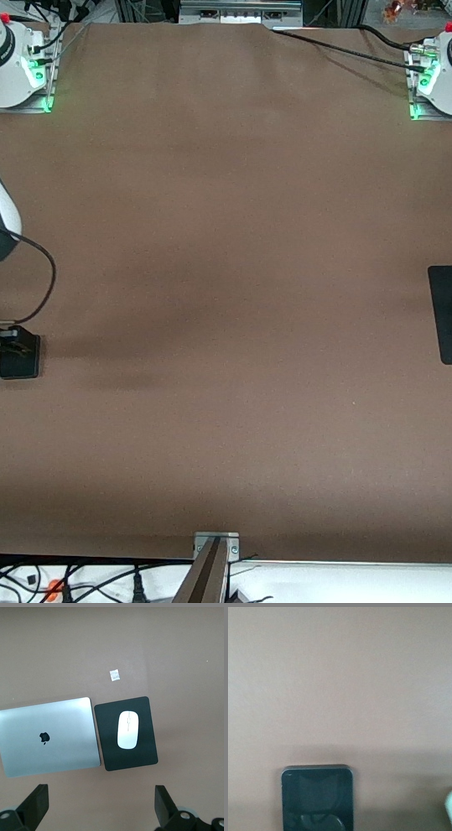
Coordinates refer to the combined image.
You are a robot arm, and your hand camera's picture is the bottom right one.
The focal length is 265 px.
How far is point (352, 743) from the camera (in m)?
0.283
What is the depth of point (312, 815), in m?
0.278
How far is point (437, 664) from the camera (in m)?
0.278
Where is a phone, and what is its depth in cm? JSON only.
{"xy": [318, 806], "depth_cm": 27.7}
